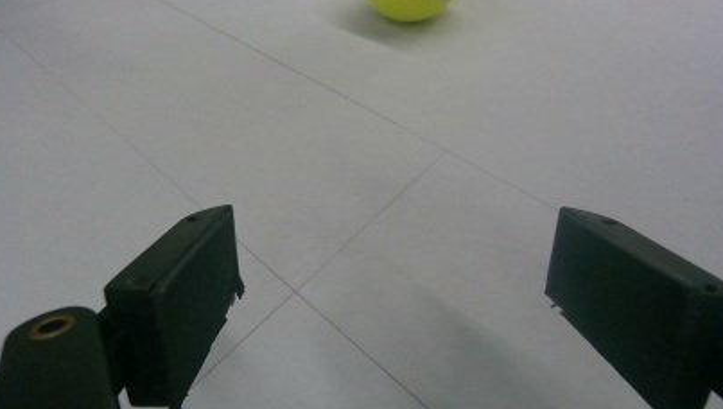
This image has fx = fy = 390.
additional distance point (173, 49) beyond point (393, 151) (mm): 56
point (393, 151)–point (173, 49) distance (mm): 157
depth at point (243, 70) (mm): 219
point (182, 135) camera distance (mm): 185
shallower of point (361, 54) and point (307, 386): point (307, 386)
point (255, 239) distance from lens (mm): 147
